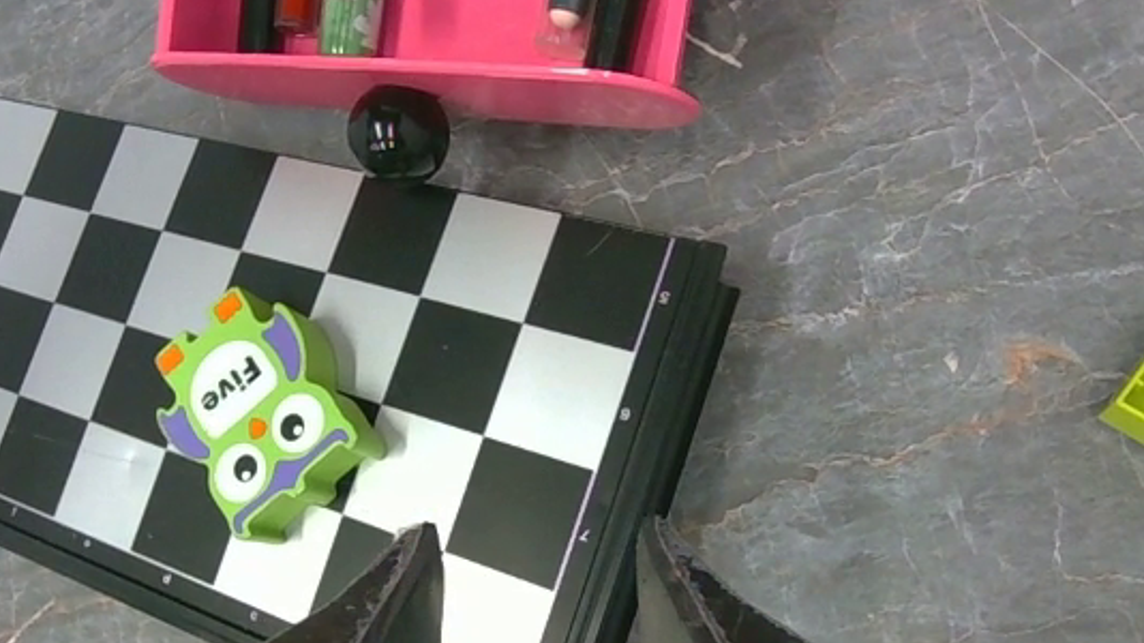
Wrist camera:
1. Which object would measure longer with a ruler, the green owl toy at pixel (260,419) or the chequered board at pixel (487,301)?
The chequered board
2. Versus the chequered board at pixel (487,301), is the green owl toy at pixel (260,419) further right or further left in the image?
Left
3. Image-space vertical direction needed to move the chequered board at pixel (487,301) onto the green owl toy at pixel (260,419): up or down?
Down
